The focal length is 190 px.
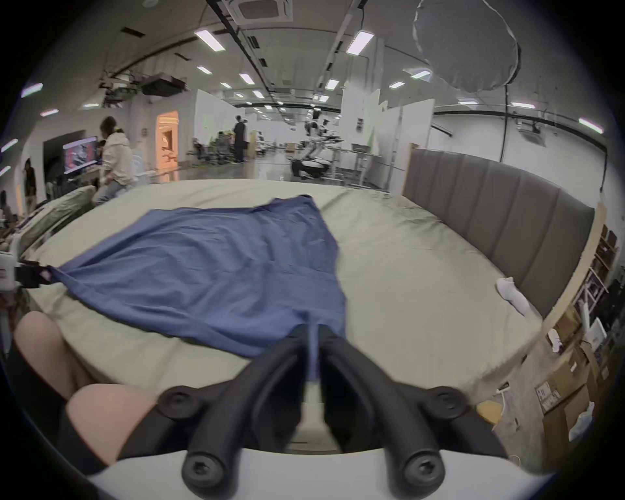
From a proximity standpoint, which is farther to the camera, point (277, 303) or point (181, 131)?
point (181, 131)

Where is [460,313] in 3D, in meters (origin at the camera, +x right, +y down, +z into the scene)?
(0.286, 0.121, 0.270)

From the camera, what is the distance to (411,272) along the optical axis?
372 mm

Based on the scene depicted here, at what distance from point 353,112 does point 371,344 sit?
659.8cm

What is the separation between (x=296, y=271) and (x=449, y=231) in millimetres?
695

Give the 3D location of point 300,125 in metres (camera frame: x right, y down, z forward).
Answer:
(-0.502, -5.239, 6.657)

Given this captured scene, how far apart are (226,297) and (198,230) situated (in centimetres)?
26.8

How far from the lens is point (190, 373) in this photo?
152mm

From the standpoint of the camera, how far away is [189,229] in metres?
0.418

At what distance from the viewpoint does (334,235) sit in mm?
480

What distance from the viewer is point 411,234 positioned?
55.3 centimetres

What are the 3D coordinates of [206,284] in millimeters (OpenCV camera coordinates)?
(-172, 55, 267)

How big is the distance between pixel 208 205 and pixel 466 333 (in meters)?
0.791

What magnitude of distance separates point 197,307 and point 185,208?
46.7 centimetres

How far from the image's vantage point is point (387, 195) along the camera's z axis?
105.5 centimetres

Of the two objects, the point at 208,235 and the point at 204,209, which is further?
the point at 204,209

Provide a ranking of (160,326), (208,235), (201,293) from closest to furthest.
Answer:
(160,326) → (201,293) → (208,235)

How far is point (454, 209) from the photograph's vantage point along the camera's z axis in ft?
2.178

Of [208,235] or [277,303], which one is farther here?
[208,235]

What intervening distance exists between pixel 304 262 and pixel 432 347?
10.59 inches

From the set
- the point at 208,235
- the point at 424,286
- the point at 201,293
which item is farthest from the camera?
the point at 208,235

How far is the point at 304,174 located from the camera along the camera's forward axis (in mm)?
3807

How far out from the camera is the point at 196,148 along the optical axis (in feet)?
16.549
